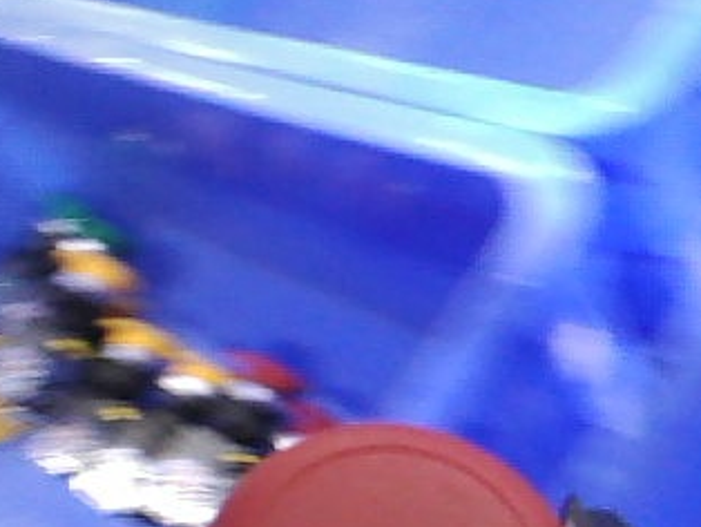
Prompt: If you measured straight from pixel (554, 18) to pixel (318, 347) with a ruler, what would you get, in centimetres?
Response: around 20.2 centimetres

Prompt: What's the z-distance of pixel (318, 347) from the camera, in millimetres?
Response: around 475 millimetres

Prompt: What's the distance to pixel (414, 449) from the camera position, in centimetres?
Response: around 10.4 centimetres

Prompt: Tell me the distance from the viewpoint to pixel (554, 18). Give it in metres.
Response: around 0.535 metres

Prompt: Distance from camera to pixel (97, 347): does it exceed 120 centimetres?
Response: no

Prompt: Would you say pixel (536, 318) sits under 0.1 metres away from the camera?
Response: no

